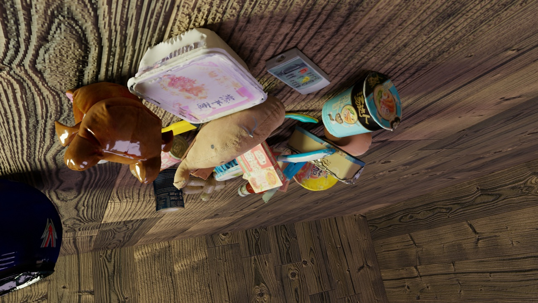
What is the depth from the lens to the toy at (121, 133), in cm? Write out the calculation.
Opposite edges: (56, 133), (173, 134)
Real size across the line of sight ~ 15.7 cm
Apparent size = sqrt((173 - 56)**2 + (134 - 133)**2) = 117 px
Focal length ~ 390 px
Distance from the camera = focal length * real size / apparent size = 390 * 15.7 / 117 = 52.3 cm
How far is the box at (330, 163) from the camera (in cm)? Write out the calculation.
Opposite edges: (292, 134), (359, 175)
Real size across the line of sight ~ 17.9 cm
Apparent size = sqrt((359 - 292)**2 + (175 - 134)**2) = 79 px
Distance from the camera = focal length * real size / apparent size = 390 * 17.9 / 79 = 88.4 cm
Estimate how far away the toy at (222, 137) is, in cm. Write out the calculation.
Opposite edges: (176, 171), (285, 109)
Real size across the line of sight ~ 20.7 cm
Apparent size = sqrt((285 - 176)**2 + (171 - 109)**2) = 125 px
Distance from the camera = focal length * real size / apparent size = 390 * 20.7 / 125 = 64.6 cm
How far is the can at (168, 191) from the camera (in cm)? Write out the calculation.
Opposite edges: (165, 169), (171, 212)
Real size across the line of sight ~ 11.6 cm
Apparent size = sqrt((171 - 165)**2 + (212 - 169)**2) = 43 px
Distance from the camera = focal length * real size / apparent size = 390 * 11.6 / 43 = 105.2 cm
